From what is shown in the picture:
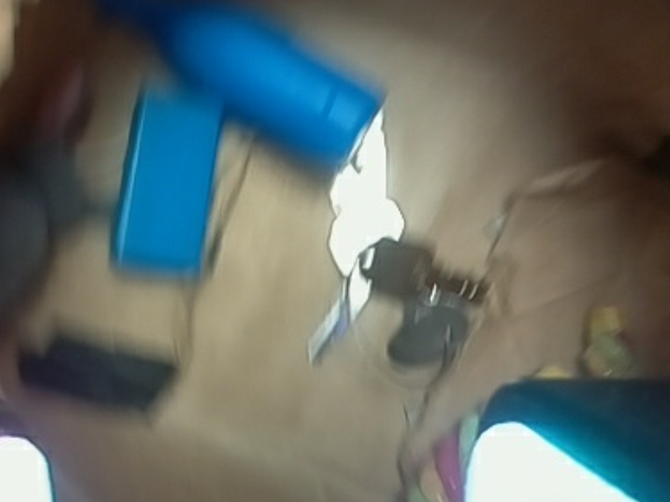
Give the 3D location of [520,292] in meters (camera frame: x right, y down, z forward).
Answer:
(0.071, 0.016, 0.236)

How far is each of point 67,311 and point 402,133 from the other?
0.466 feet

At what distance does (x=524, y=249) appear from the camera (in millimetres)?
237

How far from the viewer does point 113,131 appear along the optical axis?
0.206 meters

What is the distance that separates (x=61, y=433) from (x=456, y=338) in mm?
144

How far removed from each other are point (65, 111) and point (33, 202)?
0.034 metres

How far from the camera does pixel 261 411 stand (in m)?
0.216

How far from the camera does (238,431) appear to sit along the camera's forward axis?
0.214m

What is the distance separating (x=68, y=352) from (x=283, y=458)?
0.284 ft

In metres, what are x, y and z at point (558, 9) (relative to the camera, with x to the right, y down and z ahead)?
(0.079, -0.084, 0.213)

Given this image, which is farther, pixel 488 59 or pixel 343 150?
pixel 488 59

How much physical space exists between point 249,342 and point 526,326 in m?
0.105

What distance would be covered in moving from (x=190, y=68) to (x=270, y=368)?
0.111 metres

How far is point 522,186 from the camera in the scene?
23.8cm

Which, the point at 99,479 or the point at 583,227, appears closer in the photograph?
the point at 99,479

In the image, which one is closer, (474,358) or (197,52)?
(197,52)

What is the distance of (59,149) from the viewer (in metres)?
0.188

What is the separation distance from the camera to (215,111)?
7.87 inches

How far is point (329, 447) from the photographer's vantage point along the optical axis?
0.221 m

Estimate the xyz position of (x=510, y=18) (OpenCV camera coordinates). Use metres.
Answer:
(0.065, -0.085, 0.222)

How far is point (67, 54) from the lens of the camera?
204 mm
